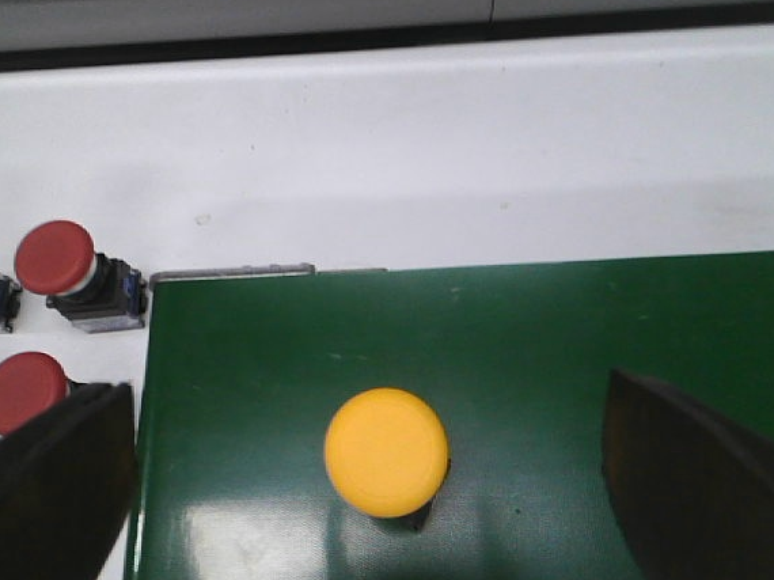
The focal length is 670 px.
Which side of the red button @ (27, 382) needs a block so the yellow button @ (386, 442) can't slide sideways into it, left or right, from the camera's view?
Right

If every pixel's x is replaced by image width minus x, does the red button @ (27, 382) then sit to the right or left of the yellow button @ (386, 442)?
Right

